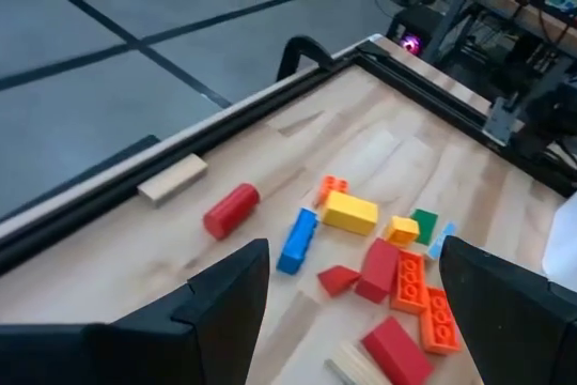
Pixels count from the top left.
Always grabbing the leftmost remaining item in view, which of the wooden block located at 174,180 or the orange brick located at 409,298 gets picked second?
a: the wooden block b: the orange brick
b
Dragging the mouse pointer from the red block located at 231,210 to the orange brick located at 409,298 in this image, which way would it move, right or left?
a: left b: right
b
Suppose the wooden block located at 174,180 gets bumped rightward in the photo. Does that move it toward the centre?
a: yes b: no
a
